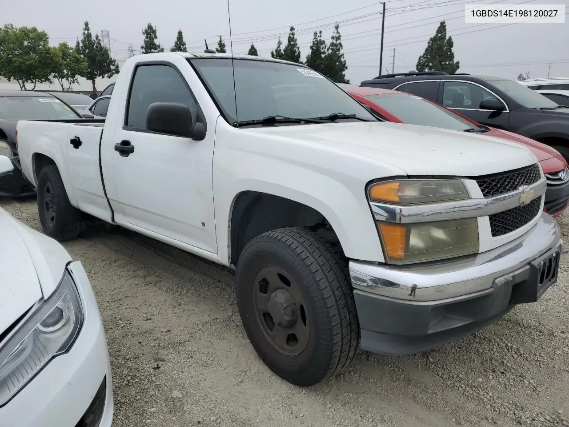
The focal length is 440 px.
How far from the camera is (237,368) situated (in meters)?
2.45

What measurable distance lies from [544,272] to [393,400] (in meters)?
0.97

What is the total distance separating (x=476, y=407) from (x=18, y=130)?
16.4 ft

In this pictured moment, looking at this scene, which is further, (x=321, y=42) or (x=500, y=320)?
(x=321, y=42)

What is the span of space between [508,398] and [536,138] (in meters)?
4.81

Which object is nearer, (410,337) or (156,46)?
(410,337)

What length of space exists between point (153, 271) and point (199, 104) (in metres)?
1.71

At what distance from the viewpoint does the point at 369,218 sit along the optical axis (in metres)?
1.81

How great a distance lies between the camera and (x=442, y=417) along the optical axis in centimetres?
209

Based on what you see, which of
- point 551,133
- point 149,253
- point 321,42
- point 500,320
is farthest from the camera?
point 321,42

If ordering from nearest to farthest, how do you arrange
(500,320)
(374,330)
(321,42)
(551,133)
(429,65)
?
(374,330)
(500,320)
(551,133)
(321,42)
(429,65)

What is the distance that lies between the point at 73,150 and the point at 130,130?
3.08ft

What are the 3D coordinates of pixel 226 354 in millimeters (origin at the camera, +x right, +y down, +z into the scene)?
(-341, 834, 2584)

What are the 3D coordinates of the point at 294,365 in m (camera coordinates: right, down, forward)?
(0.05, 0.76, 2.20)

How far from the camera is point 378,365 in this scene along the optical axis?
2.51 m

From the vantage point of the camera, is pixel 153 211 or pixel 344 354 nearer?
pixel 344 354

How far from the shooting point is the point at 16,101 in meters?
7.27

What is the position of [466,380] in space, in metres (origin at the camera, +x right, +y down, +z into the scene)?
(0.99, 0.90, 2.37)

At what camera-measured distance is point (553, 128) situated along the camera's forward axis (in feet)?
19.0

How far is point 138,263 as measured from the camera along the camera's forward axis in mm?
3965

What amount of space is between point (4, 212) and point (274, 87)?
178 centimetres

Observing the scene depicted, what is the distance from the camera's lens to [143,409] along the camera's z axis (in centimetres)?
213

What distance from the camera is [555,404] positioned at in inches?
85.7
